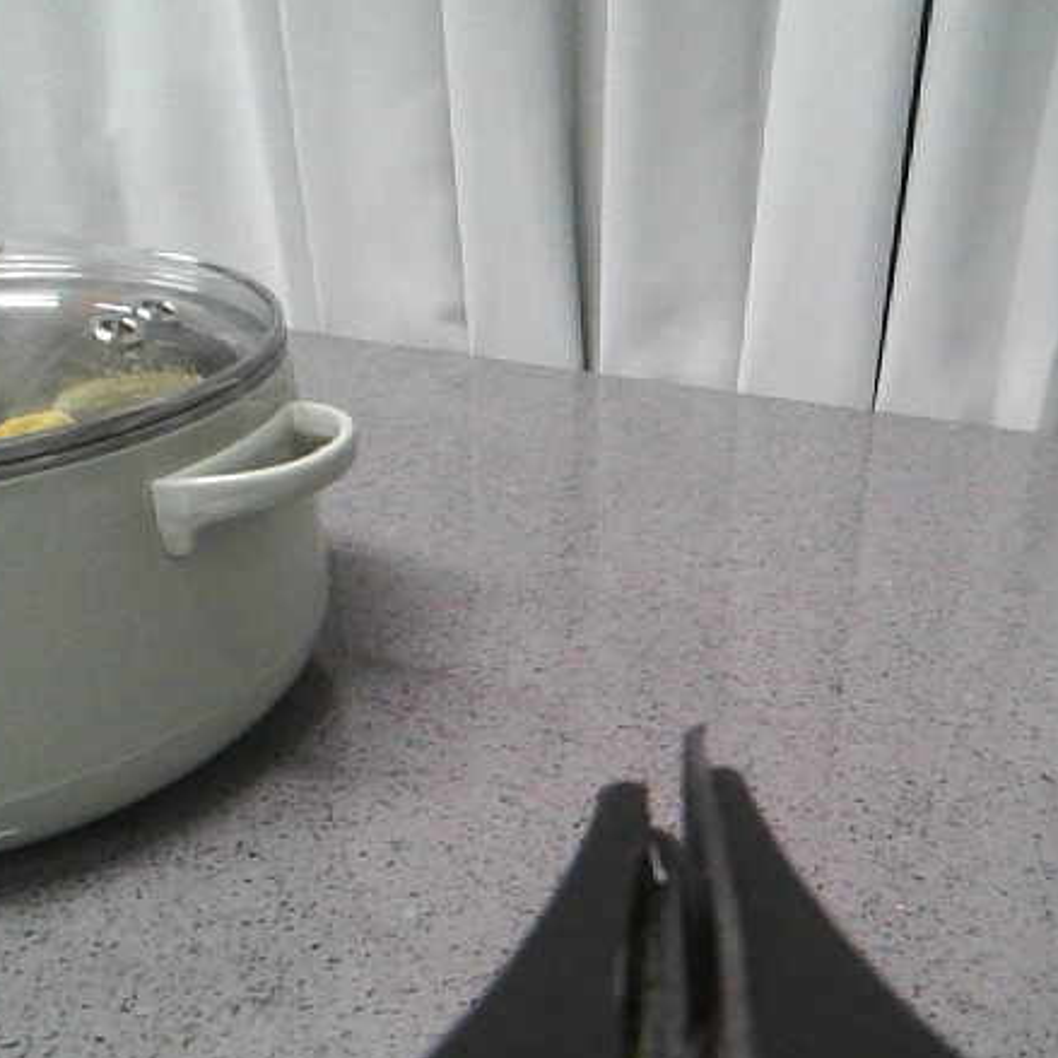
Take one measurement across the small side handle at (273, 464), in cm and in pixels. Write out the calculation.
Actual span ≈ 7.0 cm
Edges: (159, 531), (353, 419)
Apparent span = sqrt((353 - 159)^2 + (531 - 419)^2) = 224 px
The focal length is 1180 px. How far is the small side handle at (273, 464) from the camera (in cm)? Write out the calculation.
Distance from the camera = focal length * actual span / apparent span = 1180 * 7.0 / 224 = 36.9 cm
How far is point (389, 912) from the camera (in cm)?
36.2
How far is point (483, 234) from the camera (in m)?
0.791
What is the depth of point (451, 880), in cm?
37.4
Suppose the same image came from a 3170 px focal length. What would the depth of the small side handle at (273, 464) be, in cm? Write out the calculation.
Distance from the camera = focal length * actual span / apparent span = 3170 * 7.0 / 224 = 99.1 cm
